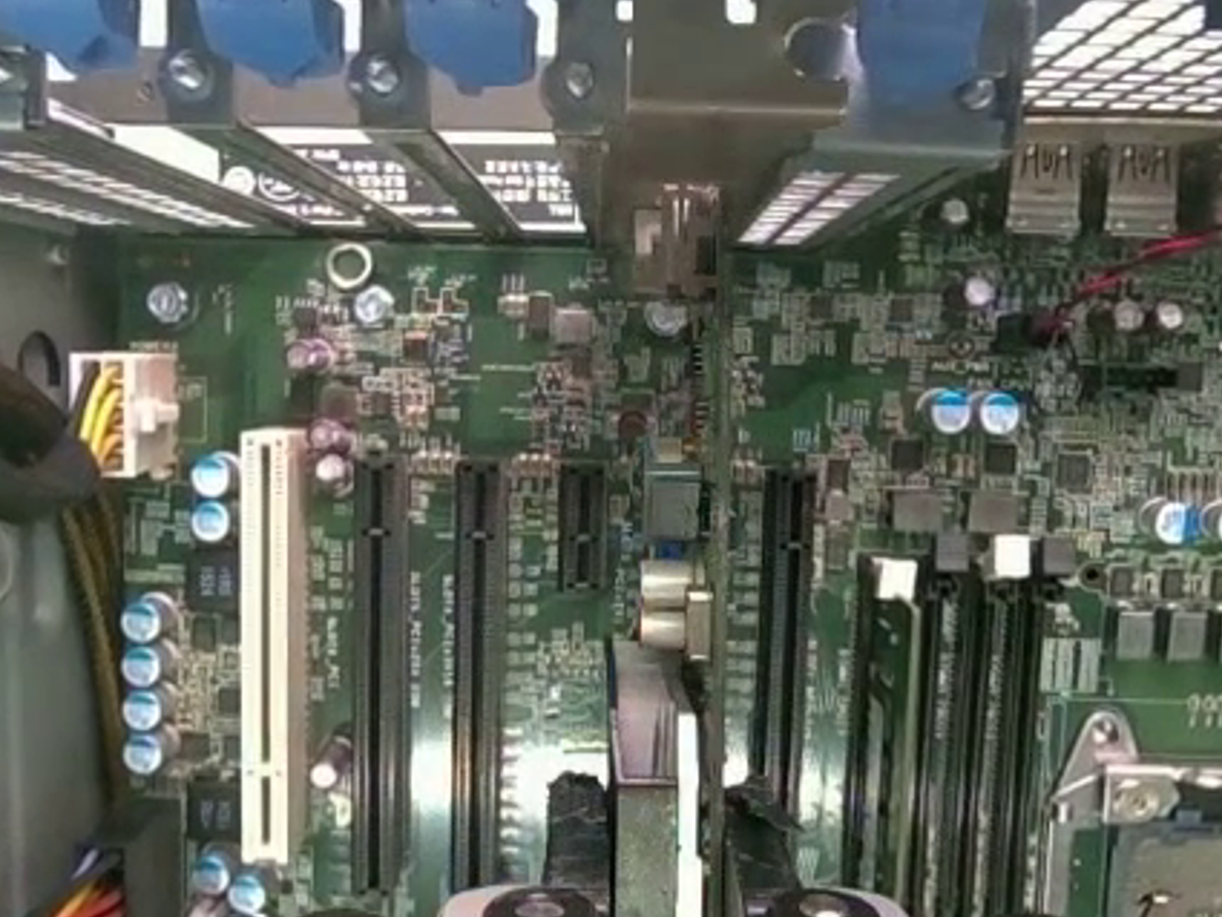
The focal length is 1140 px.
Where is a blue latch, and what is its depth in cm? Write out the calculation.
Pixel: (265, 10)
Opposite edges: (203, 24), (333, 0)
Apparent span = √((333 − 203)² + (24 − 0)²) = 132 px
True span ≈ 1.2 cm
Distance = focal length × true span ÷ apparent span = 1140 × 1.2 ÷ 132 = 10.4 cm
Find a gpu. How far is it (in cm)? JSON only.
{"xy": [659, 800], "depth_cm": 13.5}
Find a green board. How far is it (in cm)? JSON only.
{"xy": [524, 340], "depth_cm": 22.6}
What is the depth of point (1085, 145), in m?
0.203
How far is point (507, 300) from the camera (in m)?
0.225
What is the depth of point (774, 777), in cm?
23.0
